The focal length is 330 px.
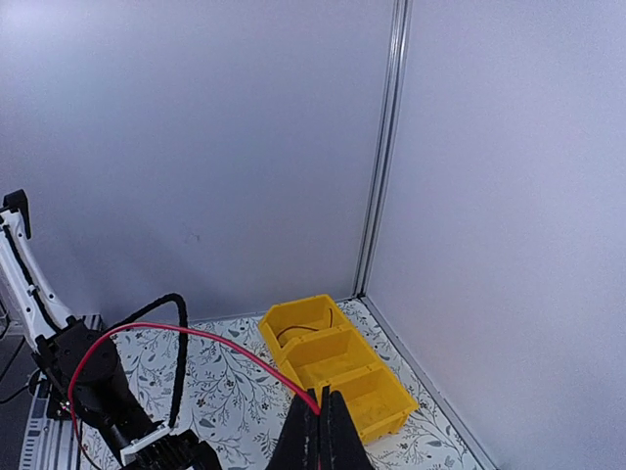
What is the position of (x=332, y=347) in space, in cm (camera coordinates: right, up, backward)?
(3.8, -24.6, -69.2)

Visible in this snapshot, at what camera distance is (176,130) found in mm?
615

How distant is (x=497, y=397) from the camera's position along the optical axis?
490 millimetres

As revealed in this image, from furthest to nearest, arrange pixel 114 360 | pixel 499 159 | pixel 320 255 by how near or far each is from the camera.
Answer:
pixel 320 255 → pixel 499 159 → pixel 114 360

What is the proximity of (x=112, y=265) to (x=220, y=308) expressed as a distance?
0.303 meters

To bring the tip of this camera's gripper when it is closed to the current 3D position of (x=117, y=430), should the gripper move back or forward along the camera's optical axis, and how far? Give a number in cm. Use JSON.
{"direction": "forward", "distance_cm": 14.5}

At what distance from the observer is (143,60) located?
52.6cm

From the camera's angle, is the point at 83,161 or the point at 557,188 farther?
the point at 83,161

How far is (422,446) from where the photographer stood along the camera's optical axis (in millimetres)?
514

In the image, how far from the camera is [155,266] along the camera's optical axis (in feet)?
2.397

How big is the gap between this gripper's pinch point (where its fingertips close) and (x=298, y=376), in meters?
0.617

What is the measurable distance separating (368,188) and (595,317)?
603 millimetres

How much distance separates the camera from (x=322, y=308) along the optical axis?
796mm

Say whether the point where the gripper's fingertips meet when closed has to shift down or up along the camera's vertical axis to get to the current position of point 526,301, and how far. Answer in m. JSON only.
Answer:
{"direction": "down", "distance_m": 0.054}

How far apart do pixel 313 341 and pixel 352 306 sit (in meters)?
0.249

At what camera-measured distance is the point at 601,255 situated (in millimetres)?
320

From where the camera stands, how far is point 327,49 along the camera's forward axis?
636 mm

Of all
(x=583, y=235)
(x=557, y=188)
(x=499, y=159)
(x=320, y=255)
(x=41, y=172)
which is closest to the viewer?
(x=583, y=235)

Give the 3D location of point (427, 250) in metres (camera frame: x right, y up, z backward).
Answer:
(0.240, -0.037, -0.677)

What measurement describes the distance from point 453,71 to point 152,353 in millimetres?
858

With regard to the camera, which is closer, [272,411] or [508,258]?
[508,258]

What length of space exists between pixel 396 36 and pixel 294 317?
69.7 centimetres

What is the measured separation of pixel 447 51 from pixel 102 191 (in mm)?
760

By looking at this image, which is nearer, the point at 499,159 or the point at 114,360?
the point at 114,360

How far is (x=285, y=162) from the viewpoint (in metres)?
0.727

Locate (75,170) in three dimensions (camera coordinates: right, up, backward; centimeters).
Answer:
(-50.1, 13.0, -56.9)

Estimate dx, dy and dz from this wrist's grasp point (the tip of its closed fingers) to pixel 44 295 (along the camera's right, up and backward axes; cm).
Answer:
(-31.8, -2.1, -20.5)
